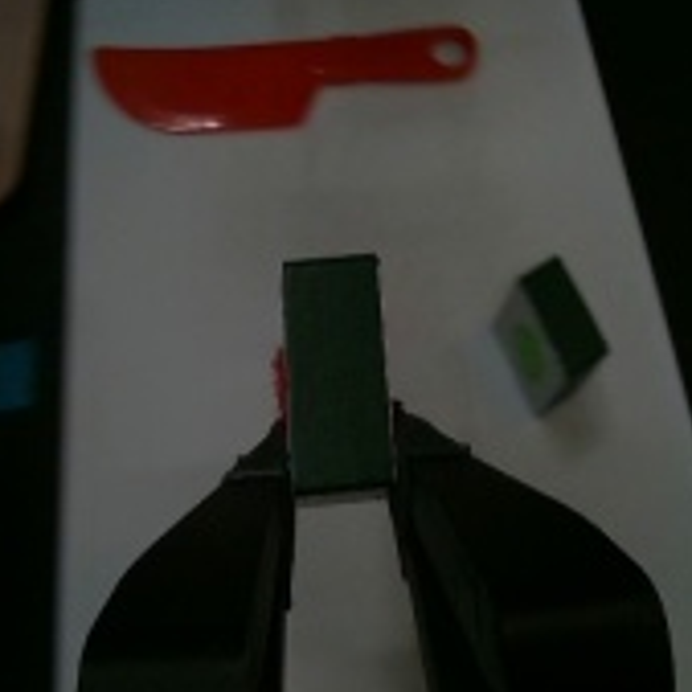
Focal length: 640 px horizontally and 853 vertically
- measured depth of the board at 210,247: 297 mm
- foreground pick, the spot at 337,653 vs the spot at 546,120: The spot at 337,653
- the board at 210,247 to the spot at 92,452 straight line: 86 mm
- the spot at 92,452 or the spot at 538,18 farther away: The spot at 538,18
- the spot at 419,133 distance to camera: 320 mm
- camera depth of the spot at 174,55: 322 mm
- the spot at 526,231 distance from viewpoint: 309 mm
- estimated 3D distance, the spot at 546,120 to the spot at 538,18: 49 mm
